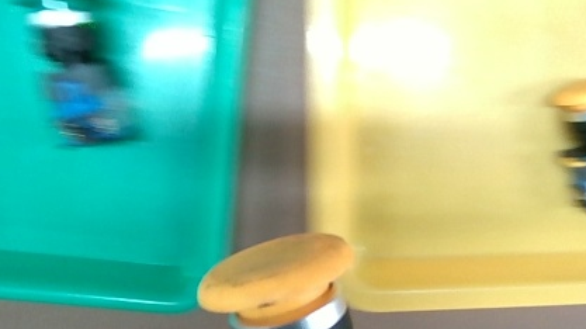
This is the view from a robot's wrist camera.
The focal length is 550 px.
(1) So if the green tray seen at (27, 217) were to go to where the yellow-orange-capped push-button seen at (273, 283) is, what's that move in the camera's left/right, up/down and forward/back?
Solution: Right by 173 millimeters, down by 6 millimeters, back by 180 millimeters.
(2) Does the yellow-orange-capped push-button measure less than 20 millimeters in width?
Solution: No.
